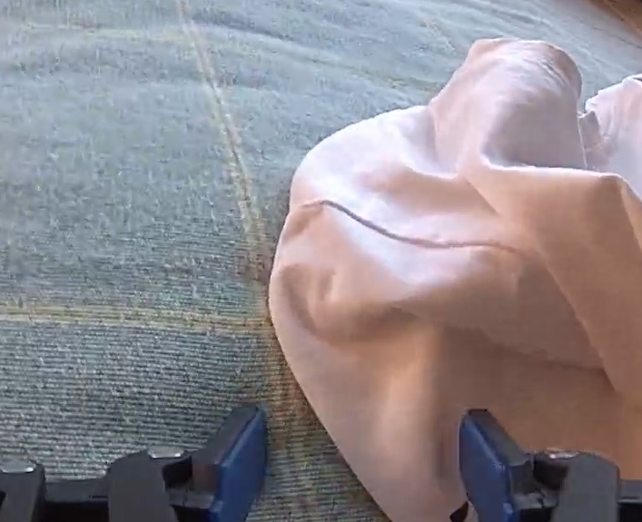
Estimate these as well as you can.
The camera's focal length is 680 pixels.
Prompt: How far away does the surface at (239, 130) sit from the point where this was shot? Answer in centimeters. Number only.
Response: 24

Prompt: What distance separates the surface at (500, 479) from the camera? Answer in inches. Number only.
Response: 4

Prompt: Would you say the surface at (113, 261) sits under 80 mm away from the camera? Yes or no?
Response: no

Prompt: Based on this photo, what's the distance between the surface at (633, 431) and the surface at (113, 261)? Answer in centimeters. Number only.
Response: 15

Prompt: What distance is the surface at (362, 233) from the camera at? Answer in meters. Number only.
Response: 0.18

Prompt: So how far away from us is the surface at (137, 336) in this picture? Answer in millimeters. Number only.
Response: 168

